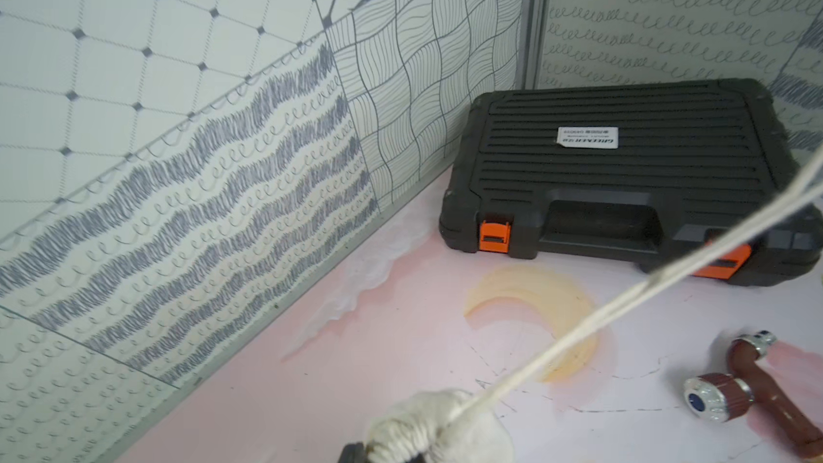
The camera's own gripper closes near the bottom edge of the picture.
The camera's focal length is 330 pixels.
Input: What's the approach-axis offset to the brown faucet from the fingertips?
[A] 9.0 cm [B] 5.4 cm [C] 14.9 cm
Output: C
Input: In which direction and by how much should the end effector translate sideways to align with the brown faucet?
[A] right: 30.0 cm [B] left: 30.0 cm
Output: A
